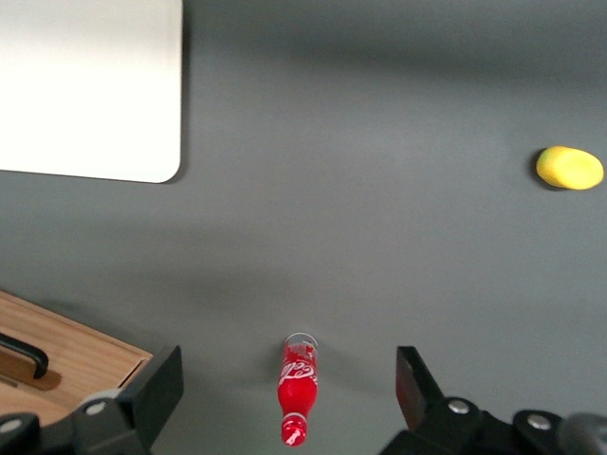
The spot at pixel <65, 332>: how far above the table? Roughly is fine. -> 4 cm.
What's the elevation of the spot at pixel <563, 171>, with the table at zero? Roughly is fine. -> 4 cm.
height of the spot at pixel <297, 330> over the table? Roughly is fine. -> 0 cm.
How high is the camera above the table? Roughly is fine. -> 53 cm.
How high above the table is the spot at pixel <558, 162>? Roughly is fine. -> 4 cm.
